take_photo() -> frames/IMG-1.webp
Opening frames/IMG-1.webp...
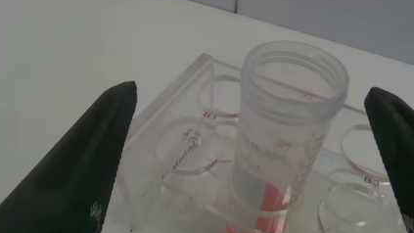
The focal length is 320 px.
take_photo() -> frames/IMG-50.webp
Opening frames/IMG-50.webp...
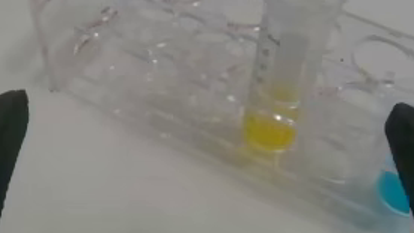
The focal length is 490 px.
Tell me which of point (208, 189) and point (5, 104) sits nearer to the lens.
point (5, 104)
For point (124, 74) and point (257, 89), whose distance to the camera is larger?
point (124, 74)
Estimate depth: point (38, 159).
~28.0 cm
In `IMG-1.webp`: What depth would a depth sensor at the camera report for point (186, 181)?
~19.8 cm
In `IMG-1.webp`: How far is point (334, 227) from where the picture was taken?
~17.4 cm
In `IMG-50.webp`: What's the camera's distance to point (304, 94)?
~23.6 cm
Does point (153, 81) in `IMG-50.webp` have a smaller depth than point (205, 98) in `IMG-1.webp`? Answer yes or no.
no
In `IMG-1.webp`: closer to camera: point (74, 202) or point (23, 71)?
point (74, 202)
